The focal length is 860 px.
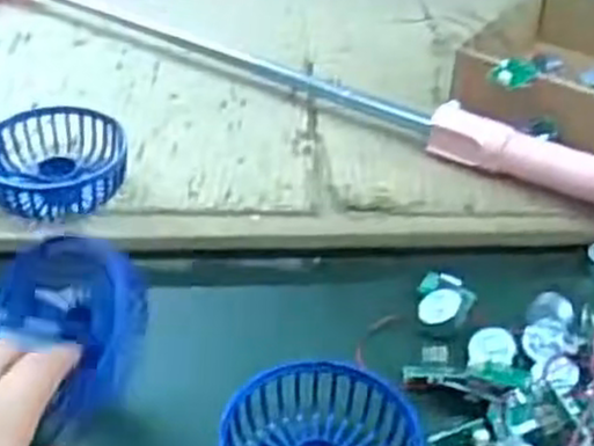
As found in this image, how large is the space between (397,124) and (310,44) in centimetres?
14.3

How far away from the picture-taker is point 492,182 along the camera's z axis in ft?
1.832

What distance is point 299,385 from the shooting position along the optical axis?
43.1 cm

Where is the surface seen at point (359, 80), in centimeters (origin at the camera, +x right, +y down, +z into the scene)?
(4.9, -11.1, 66.3)

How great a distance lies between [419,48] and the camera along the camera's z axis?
70.4 cm

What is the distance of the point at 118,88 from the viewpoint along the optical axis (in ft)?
2.123

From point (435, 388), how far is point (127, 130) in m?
0.286

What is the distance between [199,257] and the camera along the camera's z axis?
1.726 ft

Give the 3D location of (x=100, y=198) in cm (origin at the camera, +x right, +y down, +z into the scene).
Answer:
(-12.1, -1.5, 52.3)

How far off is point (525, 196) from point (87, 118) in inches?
11.29

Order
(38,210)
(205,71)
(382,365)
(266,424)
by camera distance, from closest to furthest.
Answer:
(266,424), (382,365), (38,210), (205,71)

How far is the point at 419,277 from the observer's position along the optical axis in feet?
1.688

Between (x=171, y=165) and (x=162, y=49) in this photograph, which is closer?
(x=171, y=165)

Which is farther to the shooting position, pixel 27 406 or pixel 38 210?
pixel 38 210

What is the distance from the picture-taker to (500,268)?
20.69 inches

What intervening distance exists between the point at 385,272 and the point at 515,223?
0.293 ft

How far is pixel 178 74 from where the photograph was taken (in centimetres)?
66.7

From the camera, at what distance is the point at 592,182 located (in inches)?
20.65

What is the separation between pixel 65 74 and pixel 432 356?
0.374 meters

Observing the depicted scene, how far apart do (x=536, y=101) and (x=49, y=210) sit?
0.326 meters

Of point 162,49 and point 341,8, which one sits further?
point 341,8

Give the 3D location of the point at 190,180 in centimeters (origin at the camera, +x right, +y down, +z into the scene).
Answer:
(-6.9, -2.8, 55.5)

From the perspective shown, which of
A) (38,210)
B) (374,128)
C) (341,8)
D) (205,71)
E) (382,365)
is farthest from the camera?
(341,8)
